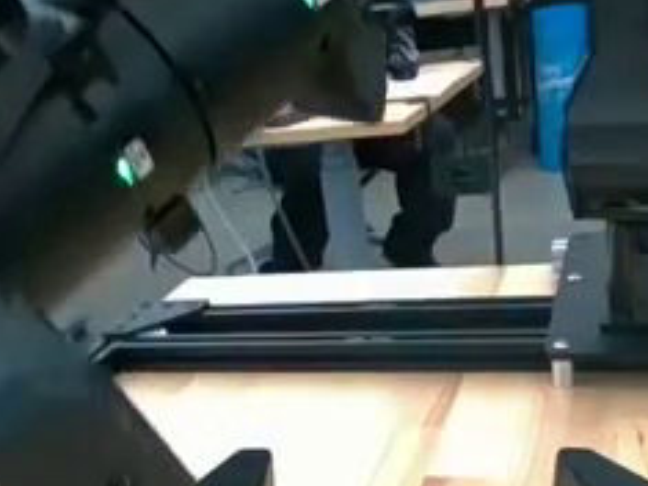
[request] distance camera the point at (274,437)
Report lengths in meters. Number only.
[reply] 0.499
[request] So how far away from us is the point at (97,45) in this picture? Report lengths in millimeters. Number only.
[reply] 164
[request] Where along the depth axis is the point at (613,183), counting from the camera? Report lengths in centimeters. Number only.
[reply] 47.4
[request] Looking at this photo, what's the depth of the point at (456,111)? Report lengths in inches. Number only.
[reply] 86.4
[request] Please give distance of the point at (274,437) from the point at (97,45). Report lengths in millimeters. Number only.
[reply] 365
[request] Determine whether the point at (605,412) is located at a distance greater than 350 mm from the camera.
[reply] yes
